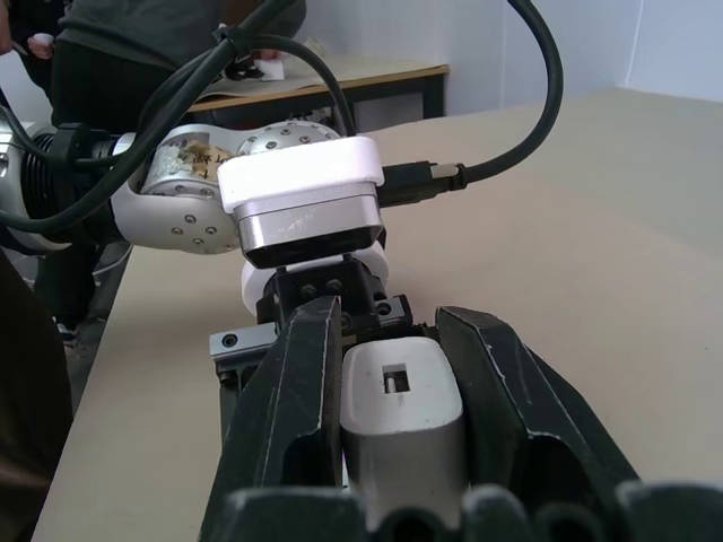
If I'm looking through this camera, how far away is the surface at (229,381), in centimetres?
15.5 centimetres
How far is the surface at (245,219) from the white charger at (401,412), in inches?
3.0 inches
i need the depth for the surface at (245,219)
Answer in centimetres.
12.8 centimetres
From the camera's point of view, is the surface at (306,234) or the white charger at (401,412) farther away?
the surface at (306,234)
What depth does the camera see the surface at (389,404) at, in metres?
0.077 metres
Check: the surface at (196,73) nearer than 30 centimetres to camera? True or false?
true
